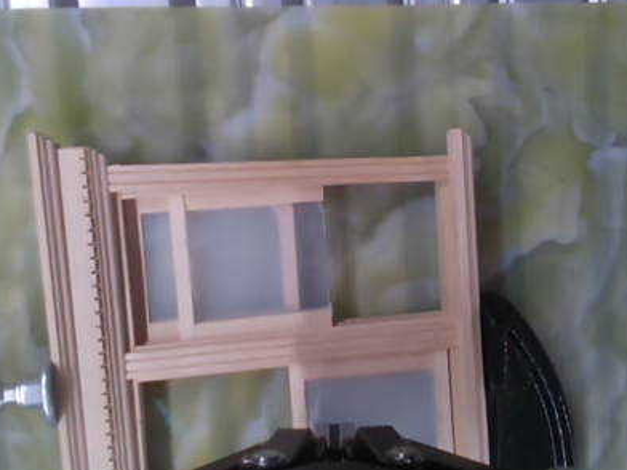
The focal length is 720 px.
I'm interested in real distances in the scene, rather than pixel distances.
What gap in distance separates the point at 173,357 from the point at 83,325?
0.105 ft

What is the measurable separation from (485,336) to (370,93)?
0.330 feet

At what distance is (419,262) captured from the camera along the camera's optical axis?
0.282 metres

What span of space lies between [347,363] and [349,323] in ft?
0.047

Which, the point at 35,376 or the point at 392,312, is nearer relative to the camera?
the point at 35,376

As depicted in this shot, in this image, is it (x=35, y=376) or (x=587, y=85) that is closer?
(x=35, y=376)

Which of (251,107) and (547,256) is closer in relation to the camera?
(251,107)

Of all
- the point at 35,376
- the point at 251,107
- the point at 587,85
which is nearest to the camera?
the point at 35,376

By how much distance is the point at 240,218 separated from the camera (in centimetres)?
25.8

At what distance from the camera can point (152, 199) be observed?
0.252 m

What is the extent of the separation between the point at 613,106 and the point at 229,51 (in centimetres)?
15.5

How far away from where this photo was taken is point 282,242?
0.861 feet

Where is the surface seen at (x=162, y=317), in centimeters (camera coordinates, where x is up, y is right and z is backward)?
(-2.9, -5.3, -25.8)

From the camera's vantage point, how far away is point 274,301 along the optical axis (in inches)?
10.37

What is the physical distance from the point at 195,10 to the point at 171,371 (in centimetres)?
12.8

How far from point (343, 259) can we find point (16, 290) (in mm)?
117

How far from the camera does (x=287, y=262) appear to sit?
0.865ft

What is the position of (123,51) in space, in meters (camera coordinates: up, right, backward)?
(0.064, -0.066, -0.258)

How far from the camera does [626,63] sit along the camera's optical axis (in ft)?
0.948

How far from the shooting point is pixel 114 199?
0.247 metres

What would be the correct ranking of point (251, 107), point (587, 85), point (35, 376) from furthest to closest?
1. point (587, 85)
2. point (251, 107)
3. point (35, 376)

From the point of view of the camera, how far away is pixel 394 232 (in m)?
0.279

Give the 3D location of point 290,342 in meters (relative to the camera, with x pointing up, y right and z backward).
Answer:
(-0.038, -0.008, -0.257)
